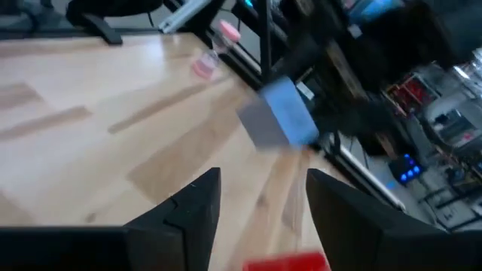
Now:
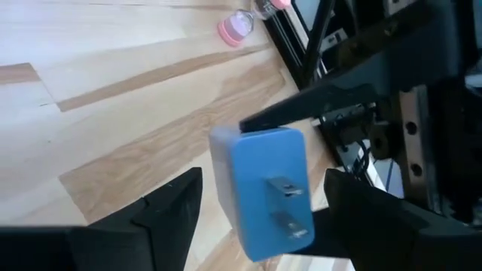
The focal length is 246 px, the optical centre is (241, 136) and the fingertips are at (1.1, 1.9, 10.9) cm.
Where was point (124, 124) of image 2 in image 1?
[155, 137]
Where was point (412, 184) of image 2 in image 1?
[353, 94]
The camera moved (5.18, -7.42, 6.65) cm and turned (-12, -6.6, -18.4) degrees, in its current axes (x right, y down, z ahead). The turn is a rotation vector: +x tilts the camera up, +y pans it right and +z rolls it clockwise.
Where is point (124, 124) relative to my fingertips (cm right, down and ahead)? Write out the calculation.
Match in image 1: (155, 137)
Lens distortion: small
Without the rotation = (155, 137) rotated by (12, 6.6, 18.4) degrees = (195, 63)
Shift in x = 195 − 124 = 71 px
Pixels from centre = 195 − 241 = -46 px
Depth = (focal length × move right − pixels from centre × move ahead) / shift = (246 × 5.18 − (-46) × 6.65) / 71 = (1274.28 − (-305.9)) / 71 = 1580.18 / 71 = 22.3 cm
Right of the camera = (x − centre x) × depth / focal length = (124 − 241) × 22.3 / 246 = -10.6 cm
Down from the camera = (y − centre y) × depth / focal length = (124 − 136) × 22.3 / 246 = -1.1 cm
From the fingertips = (right, down, depth) − fingertips = (-10.6, -1.1, 22.3) − (1.1, 1.9, 10.9) = (-11.7, -3.0, 11.4) cm
Between the fingers? no
